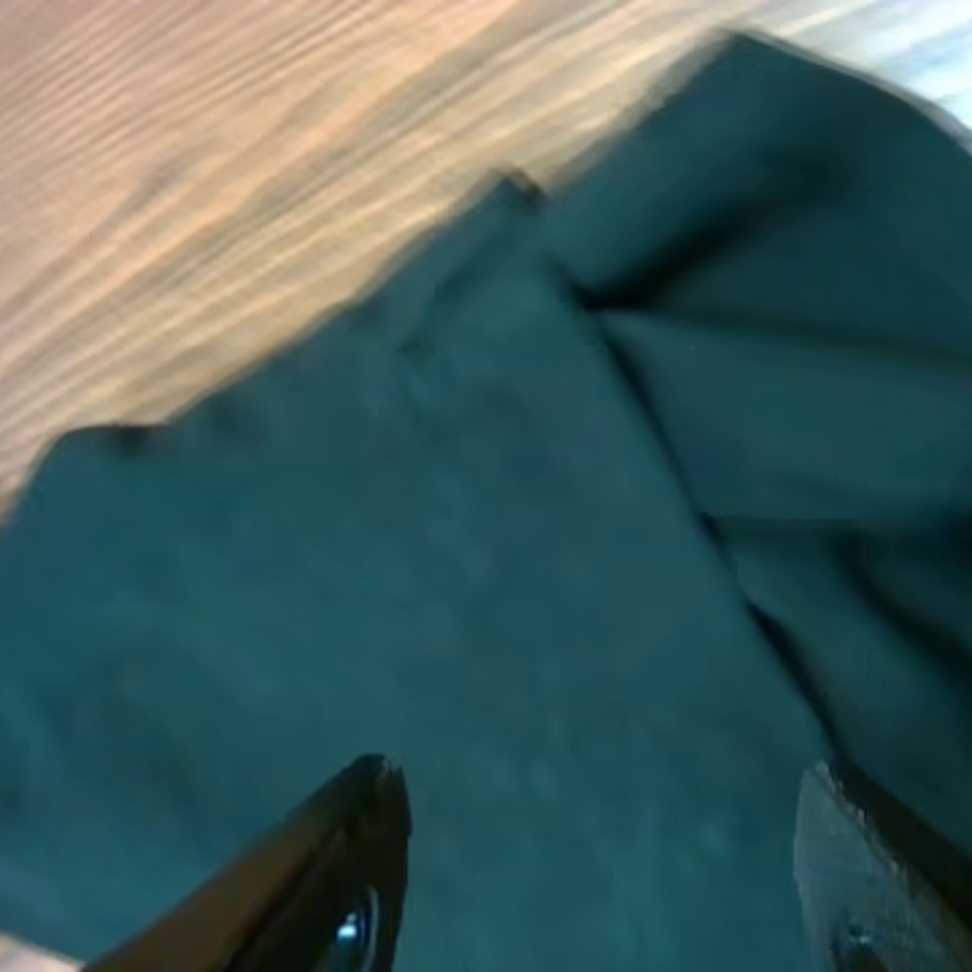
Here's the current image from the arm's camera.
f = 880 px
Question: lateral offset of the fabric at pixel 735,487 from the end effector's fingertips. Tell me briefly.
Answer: Roughly 26 millimeters to the right.

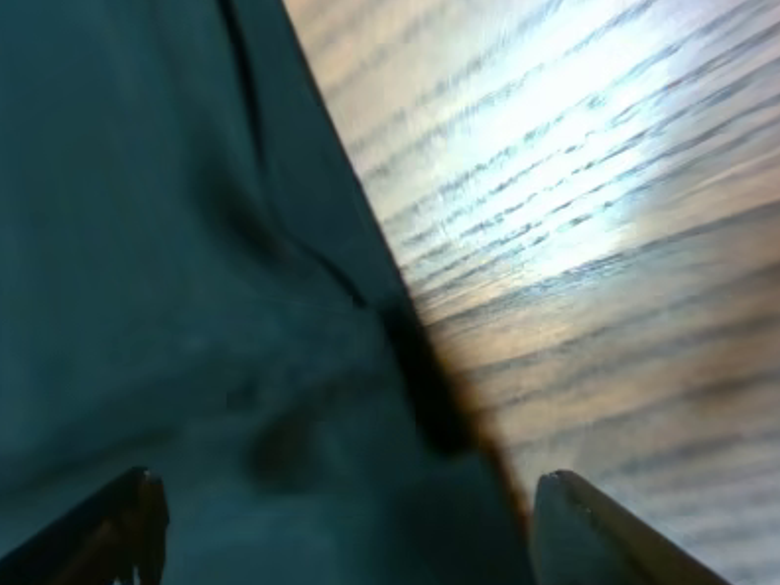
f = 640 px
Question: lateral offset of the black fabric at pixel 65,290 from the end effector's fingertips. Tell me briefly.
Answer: Roughly 78 millimeters to the left.

